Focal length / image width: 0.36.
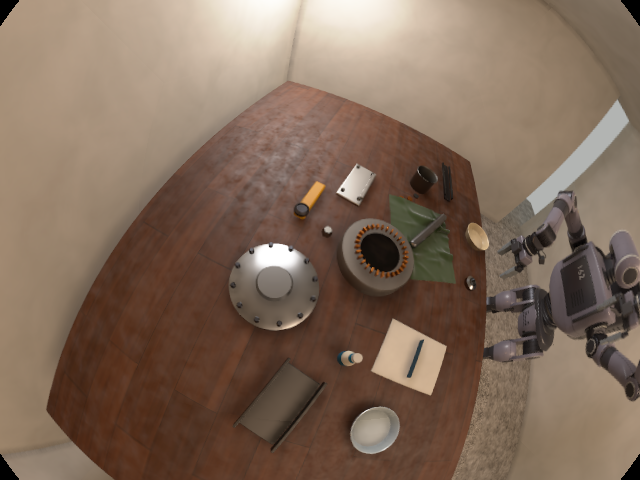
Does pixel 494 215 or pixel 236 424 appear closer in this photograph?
pixel 236 424

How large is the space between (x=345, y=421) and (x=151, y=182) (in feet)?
4.272

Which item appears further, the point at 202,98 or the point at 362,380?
the point at 202,98

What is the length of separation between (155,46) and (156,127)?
0.390 m

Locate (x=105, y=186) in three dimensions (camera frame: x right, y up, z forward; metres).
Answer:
(-0.893, 0.223, 0.653)

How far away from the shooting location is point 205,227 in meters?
0.689

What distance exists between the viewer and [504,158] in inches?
65.23

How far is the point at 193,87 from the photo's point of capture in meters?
0.889

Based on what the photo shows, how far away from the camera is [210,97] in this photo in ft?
3.491

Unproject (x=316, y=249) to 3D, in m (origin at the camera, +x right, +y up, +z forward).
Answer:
(-0.011, -0.030, 0.737)

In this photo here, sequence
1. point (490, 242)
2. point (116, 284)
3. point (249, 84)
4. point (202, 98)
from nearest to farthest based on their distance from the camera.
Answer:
point (116, 284) < point (202, 98) < point (249, 84) < point (490, 242)

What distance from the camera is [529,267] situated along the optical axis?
2.034m

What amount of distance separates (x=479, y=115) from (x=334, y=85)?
1.337 m

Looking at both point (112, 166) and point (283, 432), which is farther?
point (112, 166)

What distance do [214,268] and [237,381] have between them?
0.328 metres

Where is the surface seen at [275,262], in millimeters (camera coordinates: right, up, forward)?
(-127, -64, 651)

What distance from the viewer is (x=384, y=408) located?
502 mm

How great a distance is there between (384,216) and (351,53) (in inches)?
62.77

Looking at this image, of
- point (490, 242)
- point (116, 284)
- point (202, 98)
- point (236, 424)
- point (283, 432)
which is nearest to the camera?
point (236, 424)

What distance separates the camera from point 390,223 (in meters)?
0.860

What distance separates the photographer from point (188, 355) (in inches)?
19.54

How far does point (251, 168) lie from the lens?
84.9cm

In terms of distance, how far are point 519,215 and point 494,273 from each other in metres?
1.616
